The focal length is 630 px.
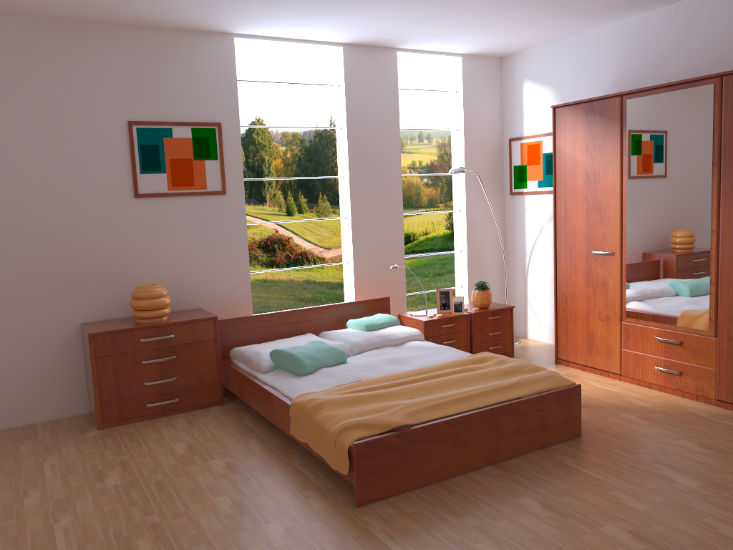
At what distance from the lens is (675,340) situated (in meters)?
4.10

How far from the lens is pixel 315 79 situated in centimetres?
712

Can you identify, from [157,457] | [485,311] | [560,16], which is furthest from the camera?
[485,311]

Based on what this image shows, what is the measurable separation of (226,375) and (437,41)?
3.09 meters

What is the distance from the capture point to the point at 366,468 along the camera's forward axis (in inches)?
112

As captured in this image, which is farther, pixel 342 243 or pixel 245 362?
pixel 342 243

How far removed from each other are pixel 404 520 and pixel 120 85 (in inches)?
131

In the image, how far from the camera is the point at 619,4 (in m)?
4.32

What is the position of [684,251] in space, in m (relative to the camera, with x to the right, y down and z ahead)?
(1.99, -0.15, 3.97)

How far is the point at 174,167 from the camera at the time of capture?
14.7ft

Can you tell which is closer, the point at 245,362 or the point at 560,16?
the point at 245,362

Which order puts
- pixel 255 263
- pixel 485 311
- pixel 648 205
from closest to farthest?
pixel 648 205, pixel 485 311, pixel 255 263

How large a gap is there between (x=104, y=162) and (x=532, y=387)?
3.09 m

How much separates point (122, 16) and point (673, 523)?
4.15 meters

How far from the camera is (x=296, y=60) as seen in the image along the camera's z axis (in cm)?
702

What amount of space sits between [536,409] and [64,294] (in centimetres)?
306

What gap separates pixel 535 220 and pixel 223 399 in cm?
313

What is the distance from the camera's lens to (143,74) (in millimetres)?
4322

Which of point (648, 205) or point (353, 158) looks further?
point (353, 158)

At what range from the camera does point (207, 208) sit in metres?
4.61

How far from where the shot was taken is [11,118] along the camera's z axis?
13.0 ft

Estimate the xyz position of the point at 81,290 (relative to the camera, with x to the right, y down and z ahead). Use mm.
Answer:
(-1901, 103, 4240)

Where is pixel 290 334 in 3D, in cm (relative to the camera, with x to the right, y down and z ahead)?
(-57, 45, 475)
